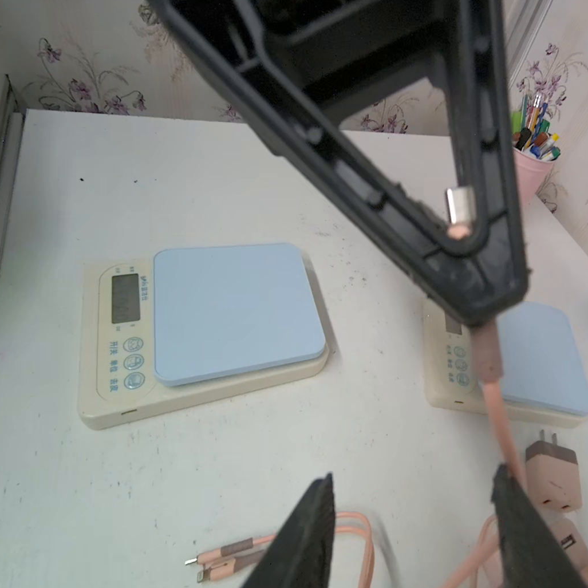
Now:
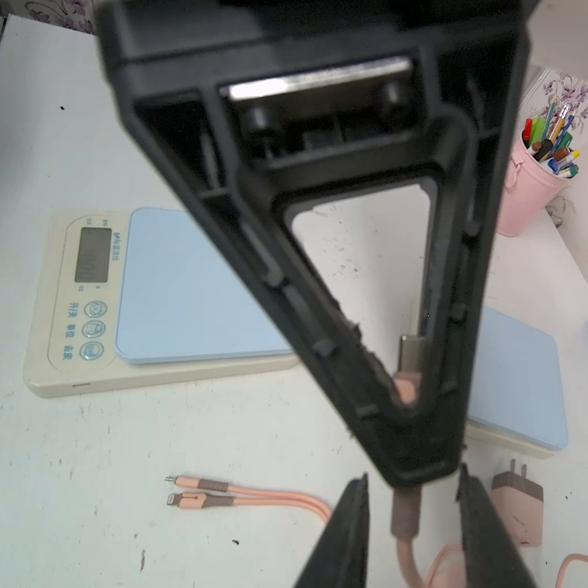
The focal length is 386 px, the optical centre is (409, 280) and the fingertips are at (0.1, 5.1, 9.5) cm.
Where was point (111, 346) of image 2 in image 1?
[151, 373]
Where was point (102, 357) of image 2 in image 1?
[144, 385]
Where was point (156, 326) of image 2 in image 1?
[189, 350]
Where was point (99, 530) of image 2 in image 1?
[161, 539]
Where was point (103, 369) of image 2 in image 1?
[147, 395]
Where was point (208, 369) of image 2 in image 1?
[240, 384]
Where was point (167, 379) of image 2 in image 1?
[204, 399]
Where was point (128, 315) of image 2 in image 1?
[163, 344]
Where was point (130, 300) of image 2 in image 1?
[163, 331]
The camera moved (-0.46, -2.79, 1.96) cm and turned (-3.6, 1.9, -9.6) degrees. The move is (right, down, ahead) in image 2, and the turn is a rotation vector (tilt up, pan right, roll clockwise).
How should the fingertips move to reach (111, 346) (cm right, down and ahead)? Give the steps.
Match in image 1: (151, 373)
Lens distortion: small
Corrected for the turn = (151, 373) rotated by (3.6, -1.9, 9.6) degrees = (125, 304)
Disparity in y = 304 - 346 = -42 px
Pixels from centre = 304 - 280 = 24 px
Depth = (focal length * move down - pixels from centre * move ahead) / disparity = (386 * (-2.79) - 24 * 1.96) / (-42) = (-1076.94 - 47.04) / (-42) = -1123.98 / (-42) = 26.8 cm
Right of the camera ≈ -20.8 cm
Down from the camera ≈ 4.3 cm
Offset = (right, down, depth) - fingertips = (-20.8, 4.3, 26.8) - (0.1, 5.1, 9.5) = (-20.9, -0.8, 17.3) cm
Between the fingers? no
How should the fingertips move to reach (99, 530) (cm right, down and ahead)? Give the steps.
Match in image 1: (161, 539)
Lens distortion: small
Corrected for the turn = (161, 539) rotated by (3.6, -1.9, 9.6) degrees = (114, 466)
Disparity in y = 466 - 530 = -64 px
Pixels from centre = 466 - 280 = 186 px
Depth = (focal length * move down - pixels from centre * move ahead) / disparity = (386 * (-2.79) - 186 * 1.96) / (-64) = (-1076.94 - 364.56) / (-64) = -1441.5 / (-64) = 22.5 cm
Right of the camera ≈ -18.2 cm
Down from the camera ≈ 13.6 cm
Offset = (right, down, depth) - fingertips = (-18.2, 13.6, 22.5) - (0.1, 5.1, 9.5) = (-18.3, 8.5, 13.0) cm
Between the fingers? no
